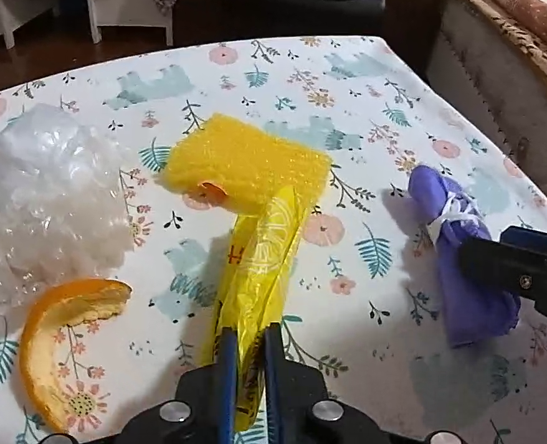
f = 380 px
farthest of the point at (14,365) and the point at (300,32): the point at (300,32)
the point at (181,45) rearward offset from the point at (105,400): 122 cm
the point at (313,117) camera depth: 26 cm
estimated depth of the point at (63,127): 15 cm
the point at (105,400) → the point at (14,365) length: 4 cm
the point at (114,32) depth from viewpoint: 149 cm
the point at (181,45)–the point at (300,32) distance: 47 cm
